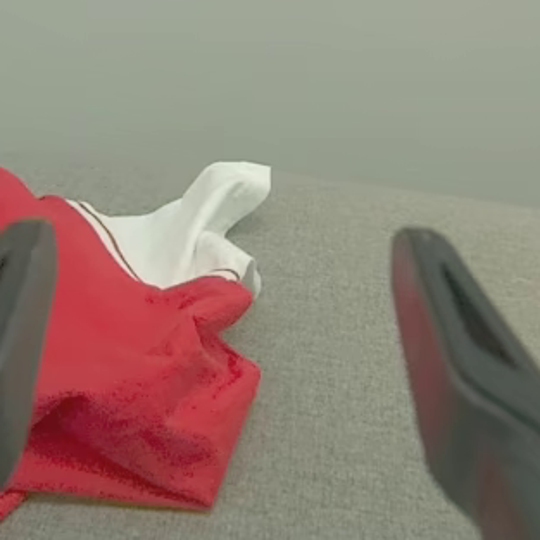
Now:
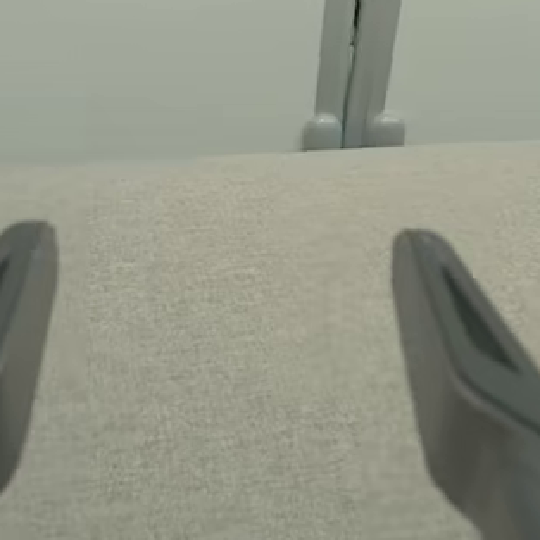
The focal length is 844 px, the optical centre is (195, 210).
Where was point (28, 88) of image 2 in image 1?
[395, 127]
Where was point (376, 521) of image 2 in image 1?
out of view
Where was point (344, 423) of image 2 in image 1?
out of view
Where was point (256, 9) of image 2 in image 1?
out of view
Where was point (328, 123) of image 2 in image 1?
out of view
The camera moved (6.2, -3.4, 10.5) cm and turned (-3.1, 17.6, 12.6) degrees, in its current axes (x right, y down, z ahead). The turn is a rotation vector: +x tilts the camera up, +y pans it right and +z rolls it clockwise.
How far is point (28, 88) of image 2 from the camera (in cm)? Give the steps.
Same point in image 1: (395, 127)
Lens distortion: small
Corrected for the turn = (395, 127) rotated by (3.1, -17.6, -12.6) degrees = (107, 70)
Disparity in x = 107 - 28 = 79 px
Pixels from centre = 107 - 195 = -88 px
Depth = (focal length · move right - pixels from centre · move ahead) / disparity = (844 · 6.2 - (-88) · 10.5) / 79 = (5232.8 - (-924)) / 79 = 6156.8 / 79 = 77.9 cm
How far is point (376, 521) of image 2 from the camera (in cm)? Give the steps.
Same point in image 1: out of view, so can't triangulate
Estimated depth ≈ 24.7 cm
